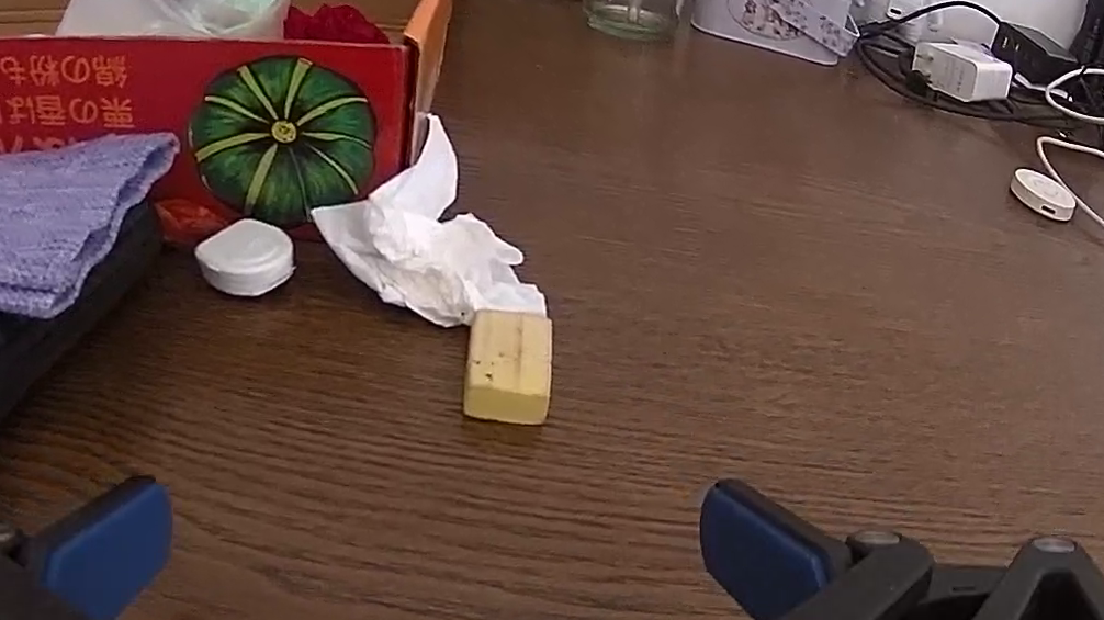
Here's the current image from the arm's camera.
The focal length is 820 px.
Input: How wide is the pale yellow block from the gripper's point of view (cm)? Roughly is fine.
Output: 2
Input: Camera distance of the pale yellow block (cm)? Roughly is fine.
Output: 21
Input: Need depth of the purple drawstring pouch from the camera. Use cm. Roughly is fine.
Output: 18
